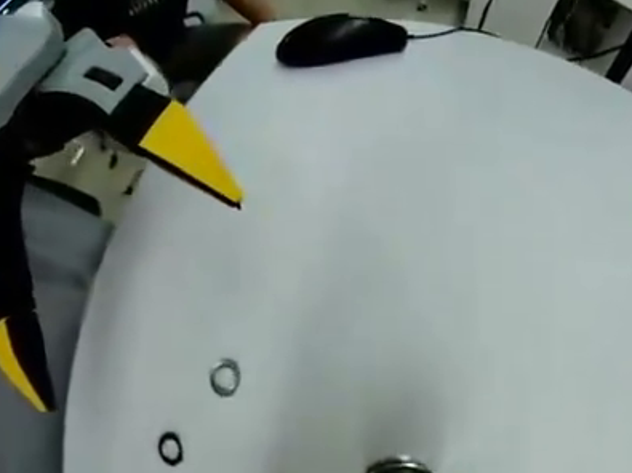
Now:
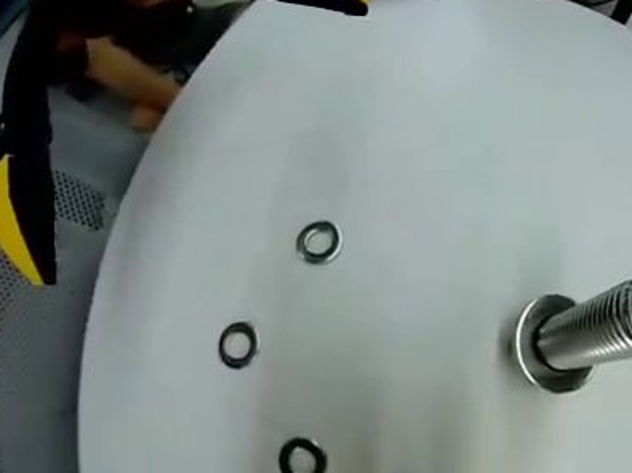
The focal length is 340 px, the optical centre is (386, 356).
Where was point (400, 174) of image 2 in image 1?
[297, 316]
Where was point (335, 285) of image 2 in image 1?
[236, 416]
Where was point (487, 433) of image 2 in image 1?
out of view
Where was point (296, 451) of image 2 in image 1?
out of view
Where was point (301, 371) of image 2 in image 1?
out of view
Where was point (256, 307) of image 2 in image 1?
[183, 422]
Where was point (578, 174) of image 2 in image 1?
[481, 309]
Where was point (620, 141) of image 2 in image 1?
[552, 255]
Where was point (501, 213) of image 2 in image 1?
[381, 360]
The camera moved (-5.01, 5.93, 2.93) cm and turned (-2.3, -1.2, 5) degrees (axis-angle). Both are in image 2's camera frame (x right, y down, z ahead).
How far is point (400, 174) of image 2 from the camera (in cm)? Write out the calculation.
Match in image 1: (297, 316)
Lens distortion: too large to triangulate
Estimated depth ≈ 13.9 cm
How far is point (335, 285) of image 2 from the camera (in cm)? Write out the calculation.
Match in image 1: (236, 416)
Lens distortion: too large to triangulate
Estimated depth ≈ 13.4 cm
